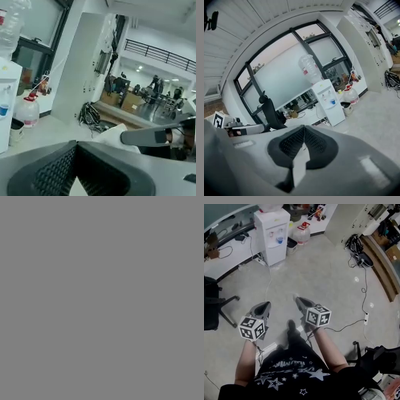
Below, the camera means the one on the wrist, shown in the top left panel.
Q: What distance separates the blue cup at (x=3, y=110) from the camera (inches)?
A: I'd estimate 28.5 inches.
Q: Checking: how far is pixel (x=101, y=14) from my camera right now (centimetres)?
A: I'd say 168.8 centimetres.
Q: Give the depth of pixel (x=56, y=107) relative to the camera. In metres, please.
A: I'd estimate 2.012 metres.
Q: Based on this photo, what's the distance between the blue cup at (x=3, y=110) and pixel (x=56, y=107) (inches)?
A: Best guess: 50.8 inches.
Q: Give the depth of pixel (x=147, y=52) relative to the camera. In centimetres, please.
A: About 772.5 centimetres.
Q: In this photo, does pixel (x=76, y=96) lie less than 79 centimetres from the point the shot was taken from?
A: no
